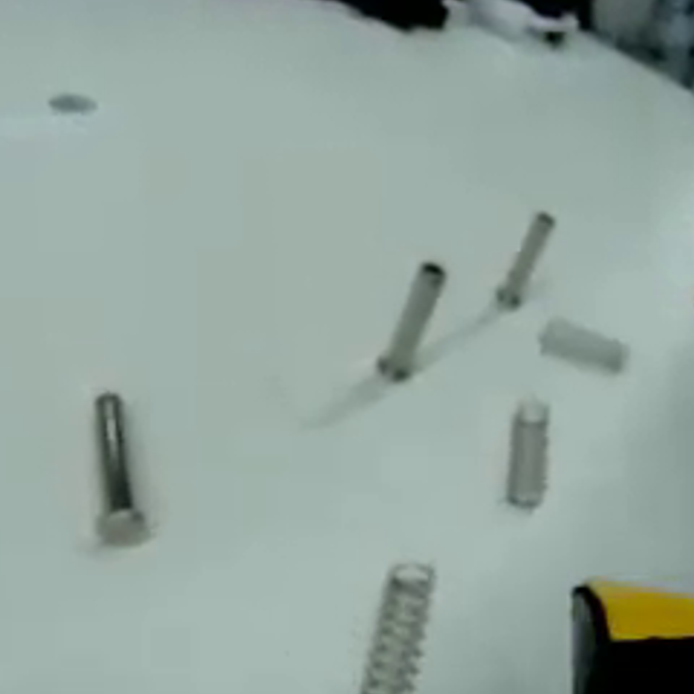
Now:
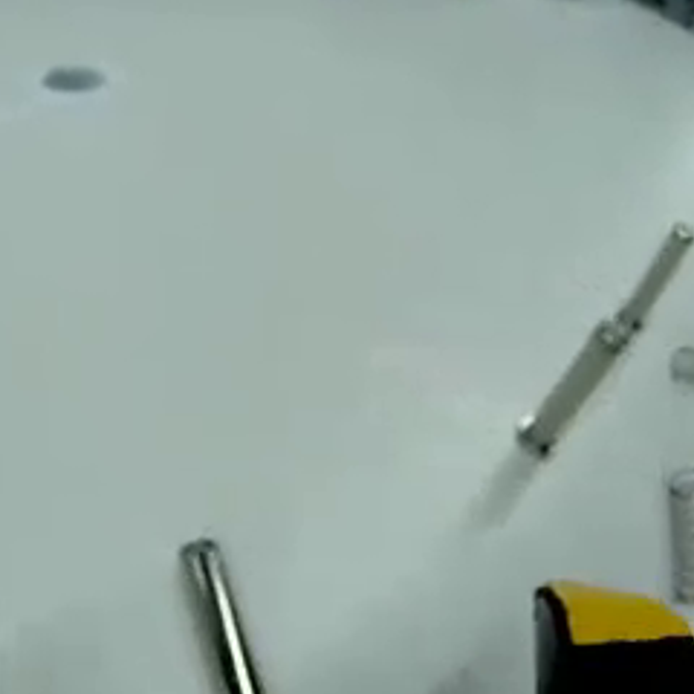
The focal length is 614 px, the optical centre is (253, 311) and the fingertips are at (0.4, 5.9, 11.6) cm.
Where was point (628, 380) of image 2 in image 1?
[495, 348]
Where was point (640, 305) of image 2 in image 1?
[517, 281]
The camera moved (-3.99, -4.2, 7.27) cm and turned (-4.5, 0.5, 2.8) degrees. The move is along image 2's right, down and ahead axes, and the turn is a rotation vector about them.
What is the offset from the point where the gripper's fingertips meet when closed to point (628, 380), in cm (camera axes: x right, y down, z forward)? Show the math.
Match in image 1: (495, 348)
Lens distortion: too large to triangulate
Estimated depth ≈ 23.4 cm
Right of the camera ≈ 16.6 cm
Down from the camera ≈ 3.1 cm
From the fingertips = (right, down, depth) − fingertips = (16.6, 3.1, 23.4) − (0.4, 5.9, 11.6) = (16.2, -2.8, 11.8) cm
Between the fingers? no
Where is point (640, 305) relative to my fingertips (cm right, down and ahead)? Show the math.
Match in image 1: (517, 281)
Lens distortion: too large to triangulate
Estimated depth ≈ 25.1 cm
Right of the camera ≈ 18.5 cm
Down from the camera ≈ -0.3 cm
From the fingertips = (right, down, depth) − fingertips = (18.5, -0.3, 25.1) − (0.4, 5.9, 11.6) = (18.1, -6.2, 13.5) cm
Between the fingers? no
